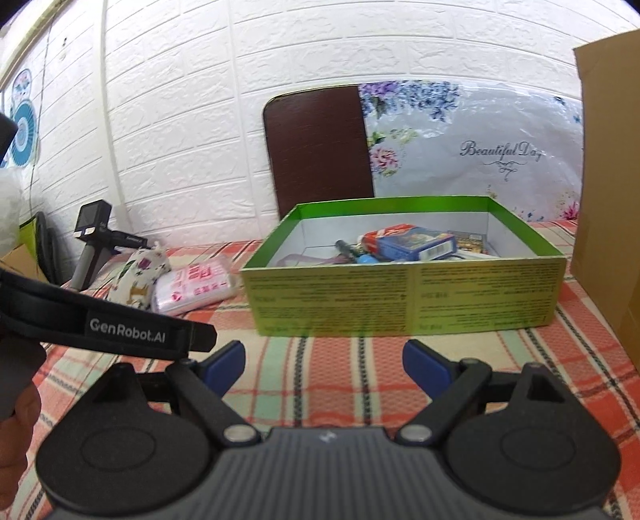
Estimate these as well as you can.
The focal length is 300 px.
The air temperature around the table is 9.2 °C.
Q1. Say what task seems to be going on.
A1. Possibly sorting small items with a gripper

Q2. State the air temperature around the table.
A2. The air temperature around the table is 9.2 °C.

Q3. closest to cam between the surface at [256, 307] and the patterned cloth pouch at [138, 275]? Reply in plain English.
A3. Measured from the camera, the closer of the surface at [256, 307] and the patterned cloth pouch at [138, 275] is the surface at [256, 307].

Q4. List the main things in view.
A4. Open box of small items, printed pouch, pink-and-white packet, black gripper, checked tablecloth, cardboard

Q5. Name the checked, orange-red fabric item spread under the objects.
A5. A tablecloth

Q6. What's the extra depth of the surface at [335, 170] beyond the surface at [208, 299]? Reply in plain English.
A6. Compared with the surface at [208, 299], the surface at [335, 170] is farther from the lens by 149 millimeters.

